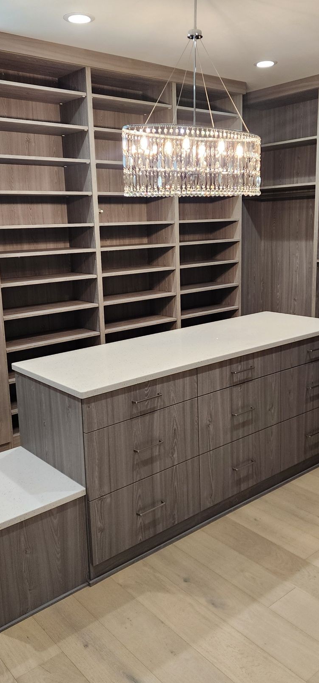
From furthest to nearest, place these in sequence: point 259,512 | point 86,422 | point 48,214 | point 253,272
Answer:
point 253,272 → point 48,214 → point 259,512 → point 86,422

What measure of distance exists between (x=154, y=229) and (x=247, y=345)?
6.86ft

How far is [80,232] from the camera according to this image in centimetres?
395

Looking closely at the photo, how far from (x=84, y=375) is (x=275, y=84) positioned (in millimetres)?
3374

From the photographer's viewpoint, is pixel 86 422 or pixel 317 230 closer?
pixel 86 422

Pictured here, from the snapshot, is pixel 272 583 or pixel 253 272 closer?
pixel 272 583

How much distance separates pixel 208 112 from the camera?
4335 millimetres

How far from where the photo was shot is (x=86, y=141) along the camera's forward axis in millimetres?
3688

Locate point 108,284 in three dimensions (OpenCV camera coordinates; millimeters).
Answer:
(-414, -466, 4398)

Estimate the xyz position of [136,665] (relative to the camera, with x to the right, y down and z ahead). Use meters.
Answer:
(-0.08, 1.09, 1.87)

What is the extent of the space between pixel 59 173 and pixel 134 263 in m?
0.97

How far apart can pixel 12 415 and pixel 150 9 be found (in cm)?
260

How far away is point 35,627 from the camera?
2.07 metres

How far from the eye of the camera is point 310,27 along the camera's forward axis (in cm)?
312

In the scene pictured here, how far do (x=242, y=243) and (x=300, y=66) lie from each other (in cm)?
166

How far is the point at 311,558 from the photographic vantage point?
2.41 metres

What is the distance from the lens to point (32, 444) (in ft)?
8.19

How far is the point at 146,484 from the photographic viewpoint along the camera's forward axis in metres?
2.35

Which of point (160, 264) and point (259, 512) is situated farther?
point (160, 264)

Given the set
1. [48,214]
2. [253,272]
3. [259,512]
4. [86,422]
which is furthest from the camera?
[253,272]

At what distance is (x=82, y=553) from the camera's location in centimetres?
224

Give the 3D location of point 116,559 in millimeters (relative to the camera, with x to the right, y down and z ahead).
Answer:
(-183, 931, 2360)

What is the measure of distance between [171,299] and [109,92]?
169cm
